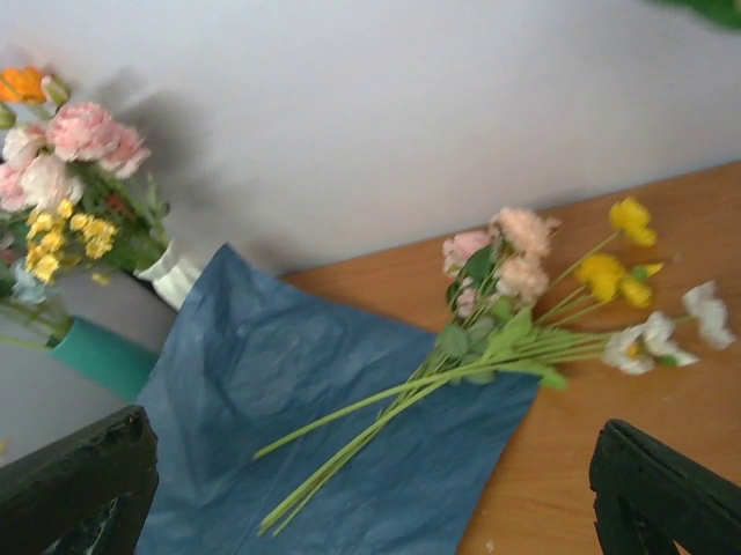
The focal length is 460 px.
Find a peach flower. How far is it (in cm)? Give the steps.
Pixel: (83, 132)
Edge pixels: (83, 103), (83, 160)
Apparent size = 160 − 103 = 57 px
Actual size ≈ 6.6 cm
Distance = focal length × actual size / apparent size = 460 × 6.6 / 57 = 53.3 cm
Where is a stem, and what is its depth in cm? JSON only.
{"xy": [616, 234], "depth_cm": 52.6}
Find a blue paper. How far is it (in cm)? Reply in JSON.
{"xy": [263, 357], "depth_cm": 66.3}
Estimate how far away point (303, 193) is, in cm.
71.4
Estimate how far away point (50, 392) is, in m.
0.798
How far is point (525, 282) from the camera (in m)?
0.501
